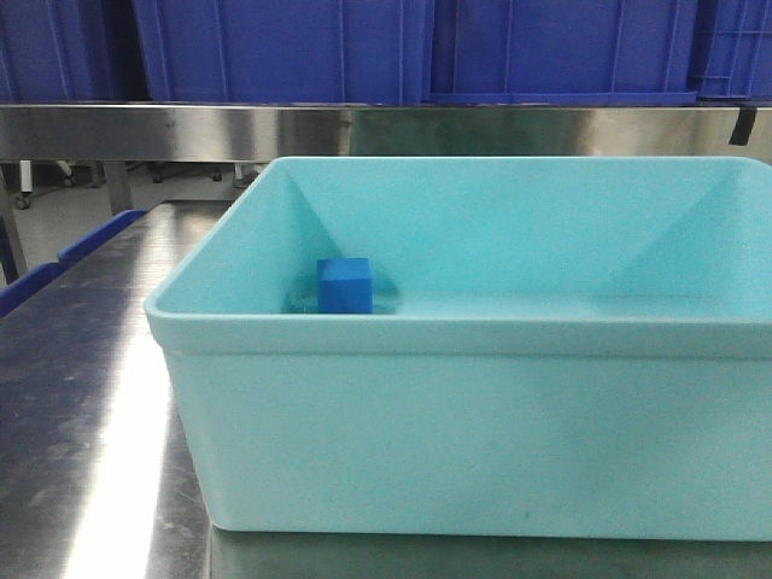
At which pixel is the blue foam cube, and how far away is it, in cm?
(346, 285), 37.7 cm
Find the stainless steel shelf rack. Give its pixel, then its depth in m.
(157, 134), 0.635 m
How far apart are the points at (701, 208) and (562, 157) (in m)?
0.103
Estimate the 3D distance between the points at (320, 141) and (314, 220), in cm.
23.9
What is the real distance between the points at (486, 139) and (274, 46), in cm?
26.8
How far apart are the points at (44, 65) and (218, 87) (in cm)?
19.7
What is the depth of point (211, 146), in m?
0.633
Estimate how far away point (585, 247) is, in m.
0.419
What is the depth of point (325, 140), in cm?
63.2
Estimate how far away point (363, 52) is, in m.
0.678
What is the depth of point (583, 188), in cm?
40.6
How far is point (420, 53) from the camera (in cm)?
68.2
